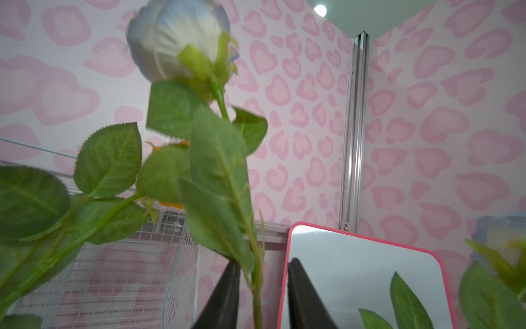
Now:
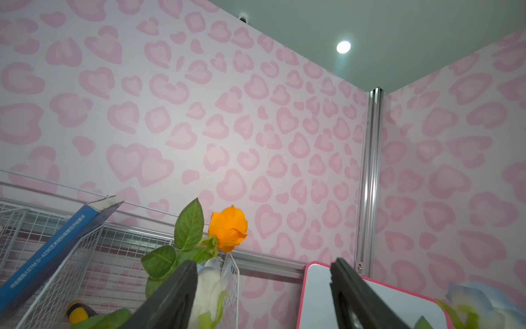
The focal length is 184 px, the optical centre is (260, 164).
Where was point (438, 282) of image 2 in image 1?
[431, 232]
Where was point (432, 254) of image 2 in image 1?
[425, 203]
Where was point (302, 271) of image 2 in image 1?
[285, 234]
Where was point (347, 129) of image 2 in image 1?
[331, 77]
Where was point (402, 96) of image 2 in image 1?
[390, 39]
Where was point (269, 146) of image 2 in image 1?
[241, 87]
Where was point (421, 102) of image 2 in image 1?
[412, 43]
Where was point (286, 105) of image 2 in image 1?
[262, 38]
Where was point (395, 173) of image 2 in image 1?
[383, 124]
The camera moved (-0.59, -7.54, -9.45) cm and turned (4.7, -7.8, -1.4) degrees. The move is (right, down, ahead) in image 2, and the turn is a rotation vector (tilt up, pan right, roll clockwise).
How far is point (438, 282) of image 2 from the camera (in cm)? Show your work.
Match in image 1: (431, 232)
Lens distortion: small, but non-square pixels can throw off triangulation
Depth by eye ≈ 39.0 cm
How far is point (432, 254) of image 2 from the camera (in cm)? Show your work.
Match in image 1: (425, 203)
Lens distortion: small, but non-square pixels can throw off triangulation
Depth by eye ≈ 41.1 cm
